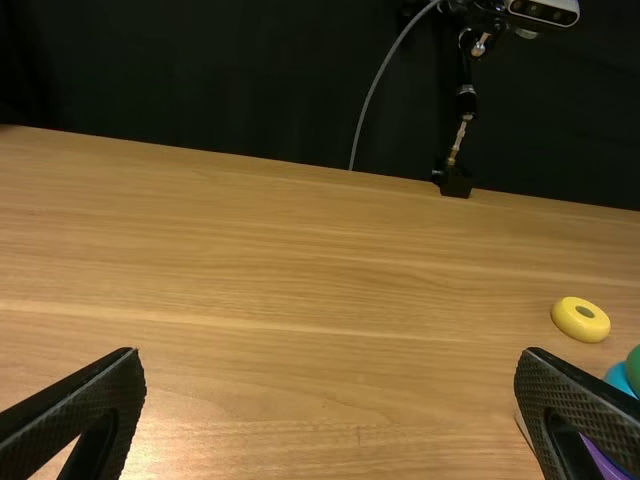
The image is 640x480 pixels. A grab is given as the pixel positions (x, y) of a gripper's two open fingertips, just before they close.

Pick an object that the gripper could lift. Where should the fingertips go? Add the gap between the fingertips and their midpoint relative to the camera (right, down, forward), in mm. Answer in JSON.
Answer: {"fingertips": [[540, 303], [616, 347]], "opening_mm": 71, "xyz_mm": [244, 83, 373]}

